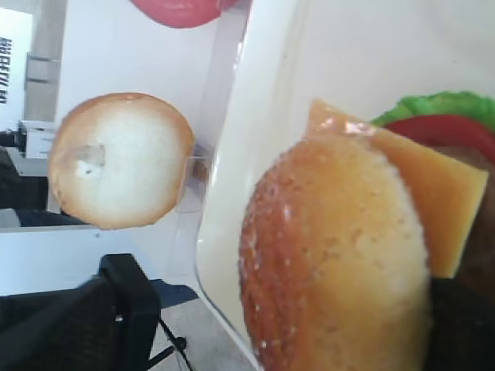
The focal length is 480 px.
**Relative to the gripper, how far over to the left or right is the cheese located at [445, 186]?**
Estimate: 4.5 cm to the right.

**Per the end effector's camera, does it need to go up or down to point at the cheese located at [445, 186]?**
Direction: up.

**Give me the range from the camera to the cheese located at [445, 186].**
That's 12.3 cm.

